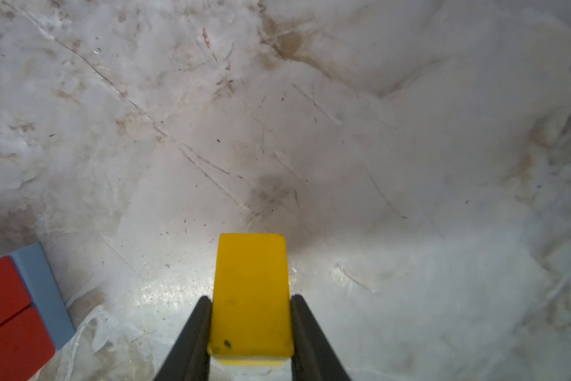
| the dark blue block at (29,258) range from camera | 14.2 cm |
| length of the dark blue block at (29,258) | 6.0 cm |
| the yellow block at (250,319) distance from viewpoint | 8.5 cm |
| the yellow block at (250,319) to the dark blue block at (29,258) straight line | 14.2 cm |
